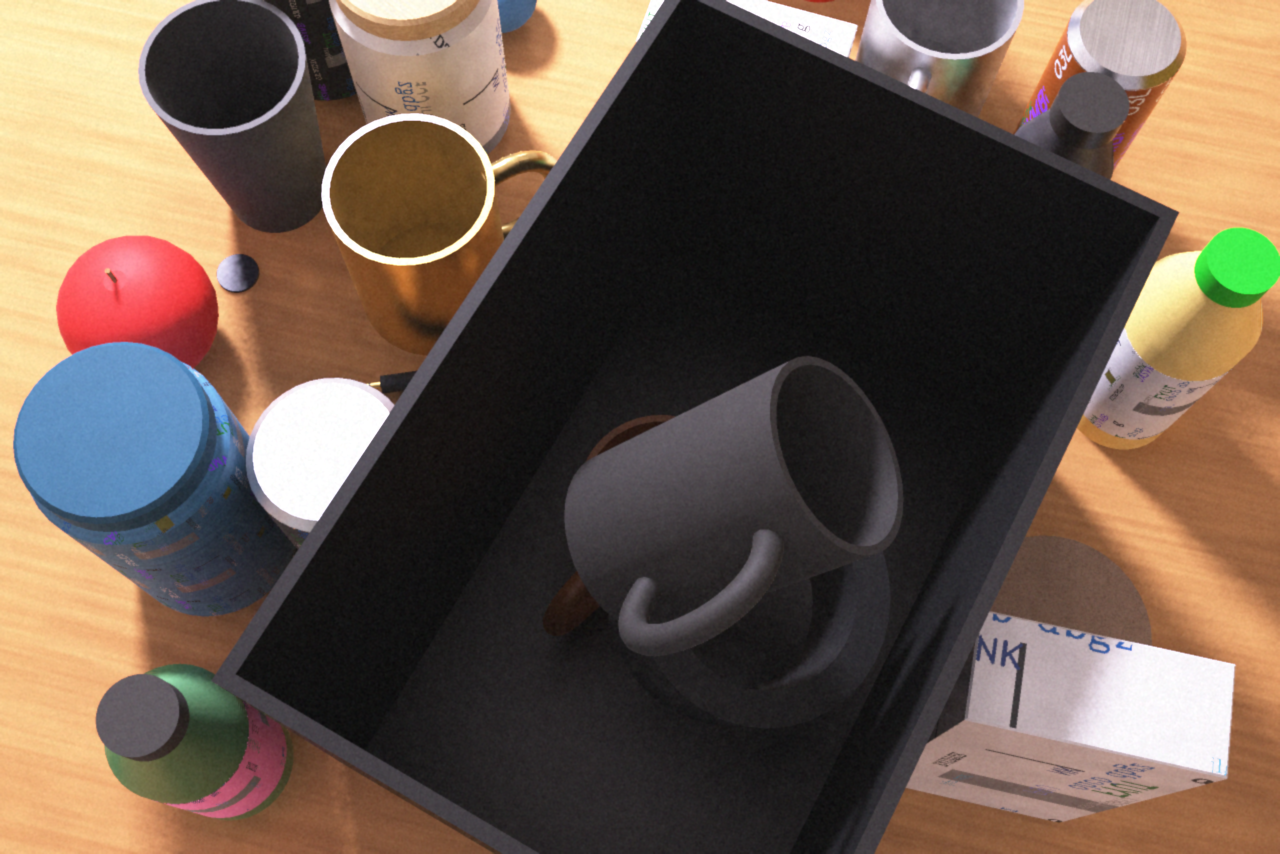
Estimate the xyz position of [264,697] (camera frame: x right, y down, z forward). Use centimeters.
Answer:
(-11.5, 8.3, 42.3)

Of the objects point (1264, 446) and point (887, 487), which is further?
point (1264, 446)

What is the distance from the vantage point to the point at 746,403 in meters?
0.440

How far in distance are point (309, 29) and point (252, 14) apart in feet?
0.145

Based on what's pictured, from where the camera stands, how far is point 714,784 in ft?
2.060

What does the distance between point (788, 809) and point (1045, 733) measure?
0.194 meters

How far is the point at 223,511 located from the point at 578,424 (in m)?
0.192

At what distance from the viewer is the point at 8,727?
0.635 m

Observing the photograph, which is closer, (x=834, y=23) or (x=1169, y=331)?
(x=1169, y=331)

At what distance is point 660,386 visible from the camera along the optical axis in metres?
0.694

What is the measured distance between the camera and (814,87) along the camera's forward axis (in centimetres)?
52.4

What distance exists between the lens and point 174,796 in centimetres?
53.1

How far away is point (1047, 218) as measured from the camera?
0.519 meters

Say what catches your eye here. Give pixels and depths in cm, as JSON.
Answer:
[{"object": "bottle", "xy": [1182, 337], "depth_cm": 58.4}]

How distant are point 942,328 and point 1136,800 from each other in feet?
0.720

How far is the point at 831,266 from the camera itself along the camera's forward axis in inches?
24.98

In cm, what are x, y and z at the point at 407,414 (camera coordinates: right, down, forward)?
(-7.7, -0.4, 45.7)

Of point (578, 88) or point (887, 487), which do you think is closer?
point (887, 487)
